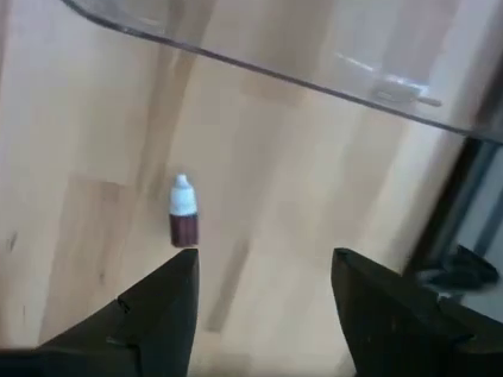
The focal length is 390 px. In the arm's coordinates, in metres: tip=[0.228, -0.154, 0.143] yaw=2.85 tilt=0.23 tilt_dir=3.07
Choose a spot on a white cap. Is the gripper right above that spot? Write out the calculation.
White cap: pixel (182, 209)
Where the gripper would land: (200, 161)
Gap right in the image ≈ -0.014 m
Gap up in the image ≈ -0.028 m
Image right, in the arm's axes = (cos(yaw), sin(yaw)) = (cos(2.85), sin(2.85)) = (-0.958, 0.287)
Image up, in the arm's axes = (-sin(yaw), cos(yaw)) = (-0.287, -0.958)
Move = gap right * image right + gap up * image up = -0.014 * (-0.958, 0.287) + (-0.028) * (-0.287, -0.958) = (0.021, 0.023) m
Target = tip + move = (0.228, -0.154) + (0.021, 0.023) = (0.249, -0.131) m
Distance to move = sqrt(0.021^2 + 0.023^2) = 0.031 m
Lined up (within 0.02 m)? 0.031 >= 0.02, so no
